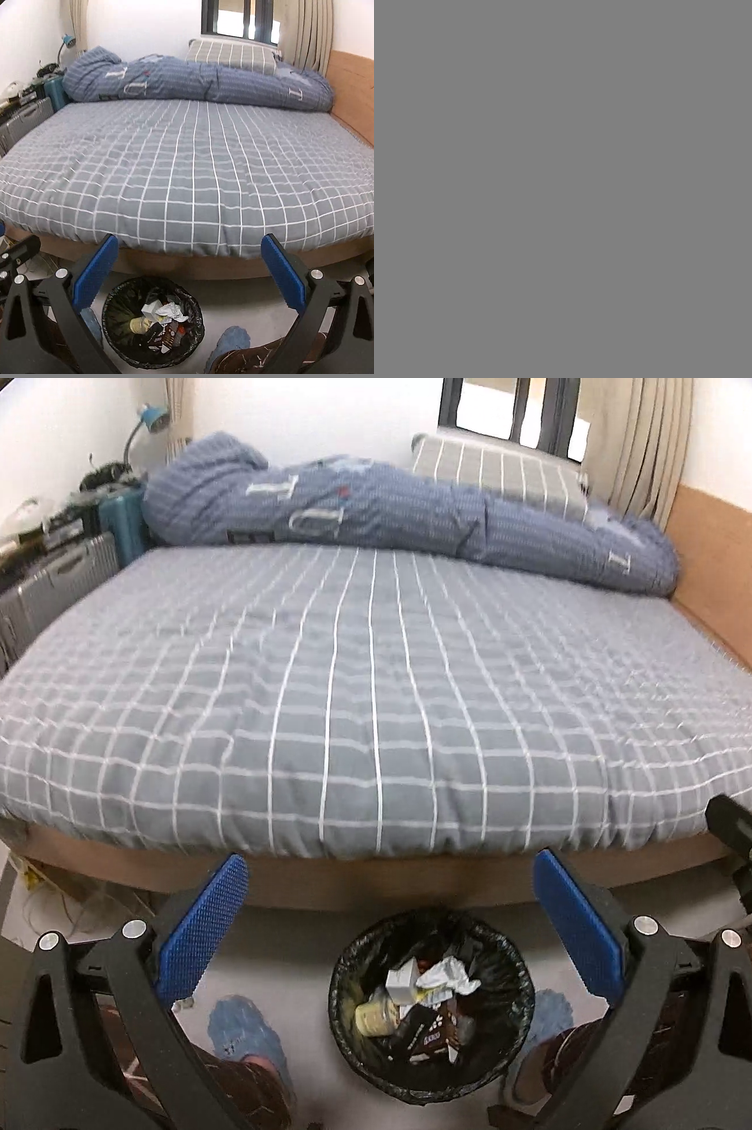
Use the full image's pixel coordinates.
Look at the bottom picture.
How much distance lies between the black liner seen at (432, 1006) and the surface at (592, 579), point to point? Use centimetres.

My estimate is 126.3 cm.

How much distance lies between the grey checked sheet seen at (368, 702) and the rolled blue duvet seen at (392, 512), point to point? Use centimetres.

My estimate is 72.5 cm.

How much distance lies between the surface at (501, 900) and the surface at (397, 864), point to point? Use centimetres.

My estimate is 21.3 cm.

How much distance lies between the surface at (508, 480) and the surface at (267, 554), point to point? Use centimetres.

My estimate is 80.6 cm.

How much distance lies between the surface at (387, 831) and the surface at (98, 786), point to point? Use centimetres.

My estimate is 29.1 cm.

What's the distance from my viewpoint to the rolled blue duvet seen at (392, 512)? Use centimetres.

Around 78.6 cm.

